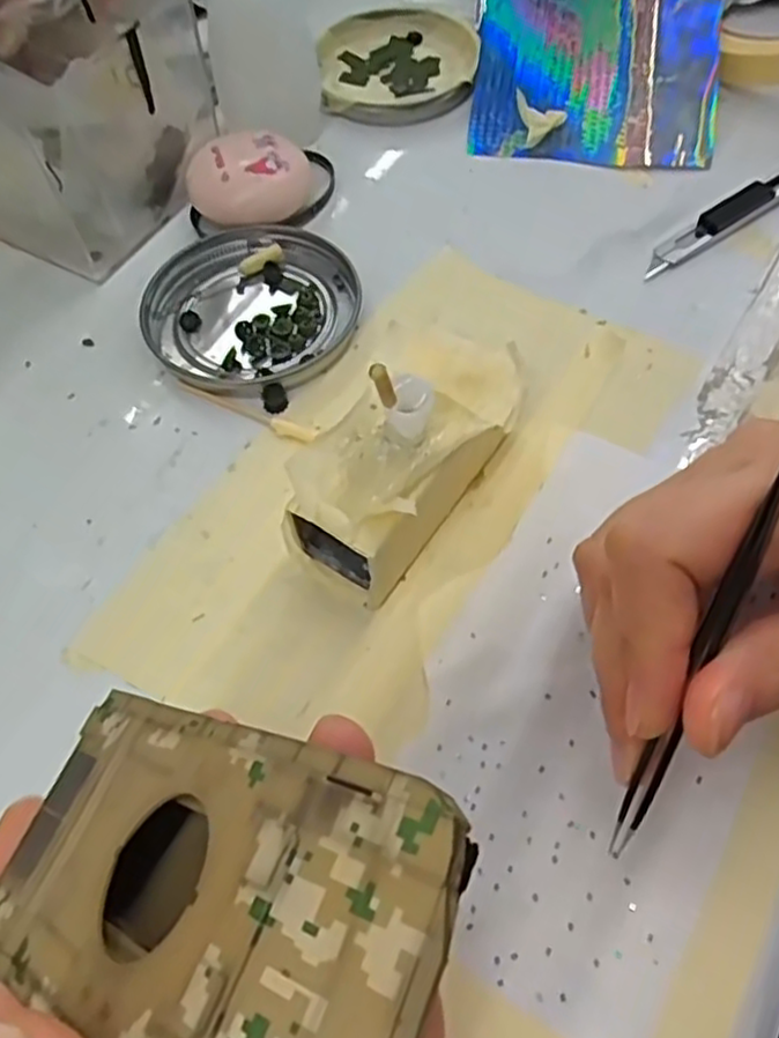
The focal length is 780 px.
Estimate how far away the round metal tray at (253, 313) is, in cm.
29.2
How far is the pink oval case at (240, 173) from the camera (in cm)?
31.2
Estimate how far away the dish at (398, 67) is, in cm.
36.8
